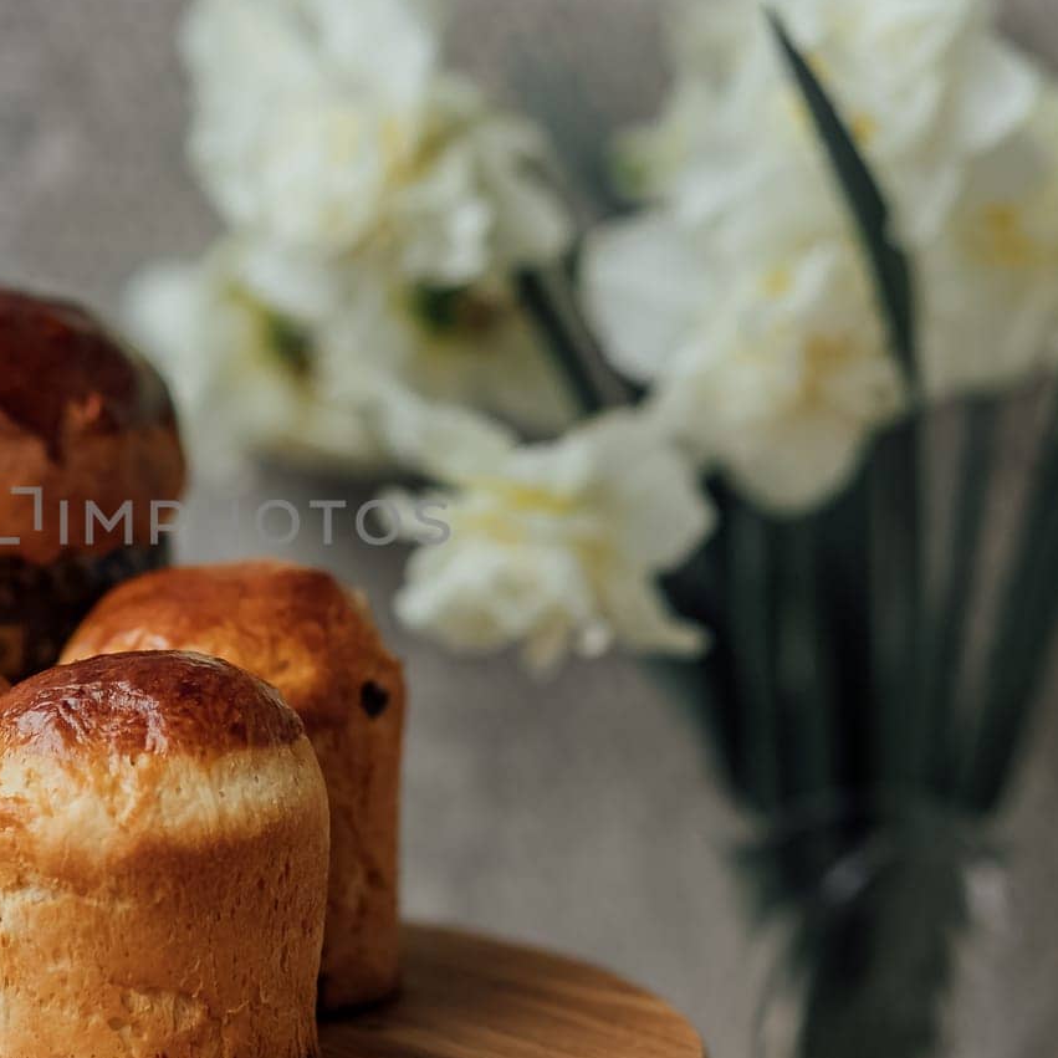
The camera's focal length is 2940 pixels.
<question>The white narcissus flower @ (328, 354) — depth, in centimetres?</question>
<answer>About 68.7 centimetres.</answer>
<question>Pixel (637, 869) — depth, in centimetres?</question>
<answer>About 77.0 centimetres.</answer>
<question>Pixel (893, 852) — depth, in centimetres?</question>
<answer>About 65.9 centimetres.</answer>
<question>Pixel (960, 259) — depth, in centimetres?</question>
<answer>About 63.2 centimetres.</answer>
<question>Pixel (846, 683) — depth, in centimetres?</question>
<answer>About 69.1 centimetres.</answer>
